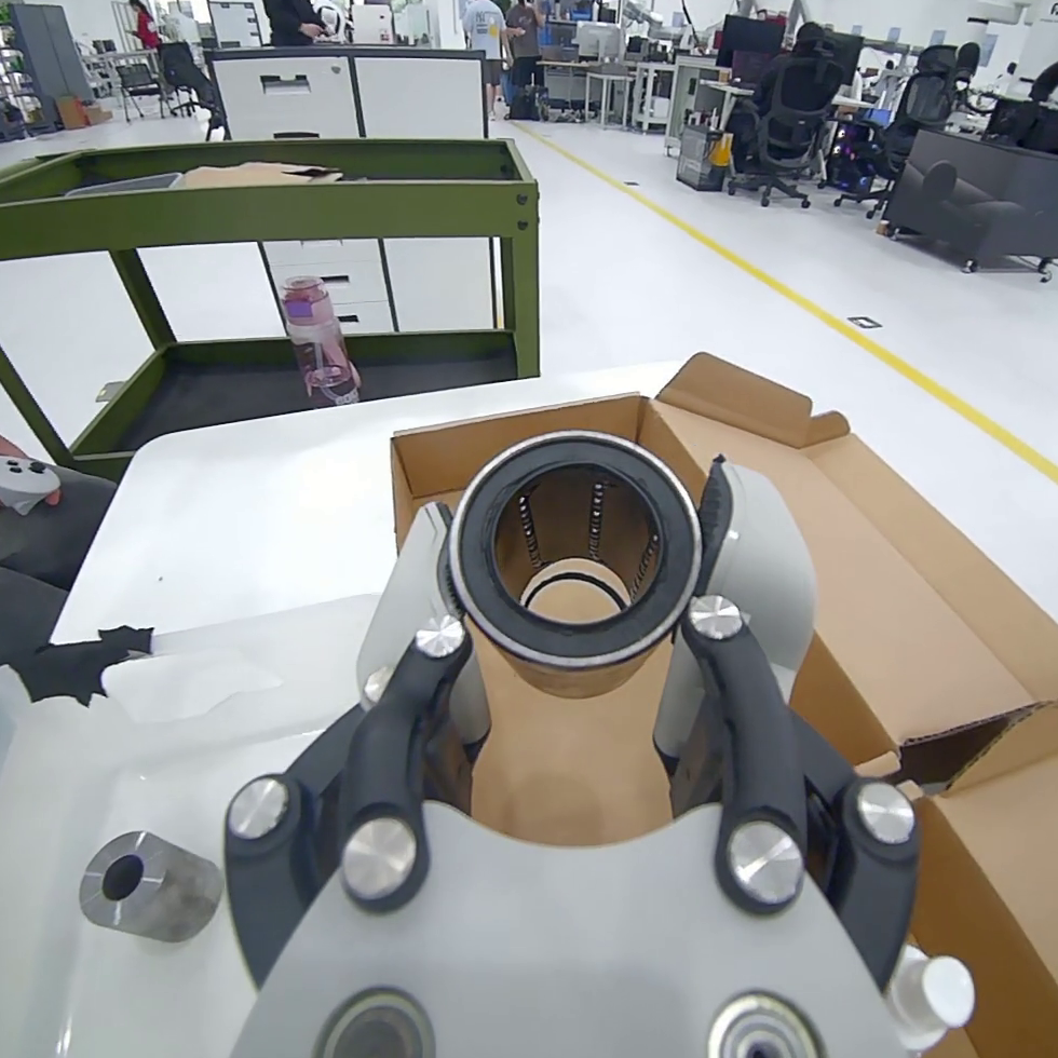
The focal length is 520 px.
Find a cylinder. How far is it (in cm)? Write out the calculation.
Position in the image: (150, 887)
Edge pixels: (133, 934), (167, 843)
Span in pixels = √((167 - 133)² + (934 - 843)²) = 97 px
Actual span ≈ 4.0 cm
Depth = focal length × actual span / span in pixels = 520 × 4.0 / 97 = 21.4 cm
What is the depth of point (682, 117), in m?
4.58
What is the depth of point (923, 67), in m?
3.13
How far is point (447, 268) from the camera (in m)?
1.85
